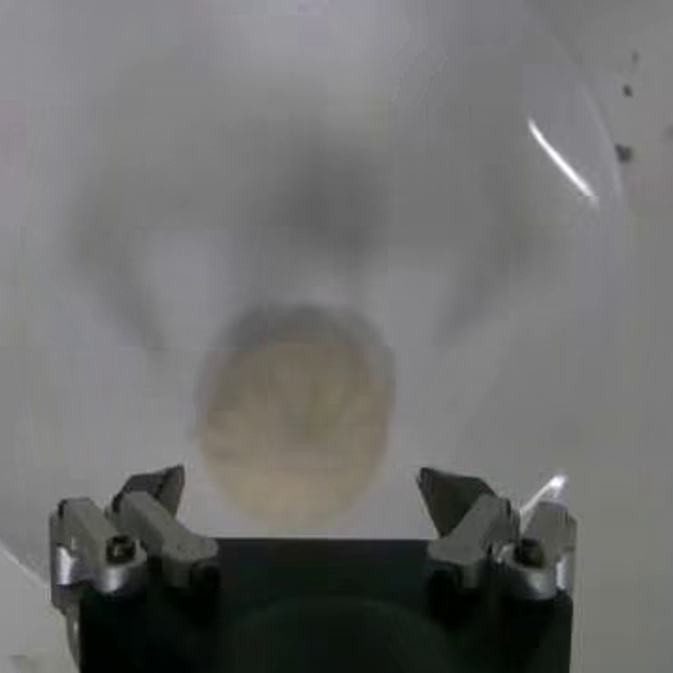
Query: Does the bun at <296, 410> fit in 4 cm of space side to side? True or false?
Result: False
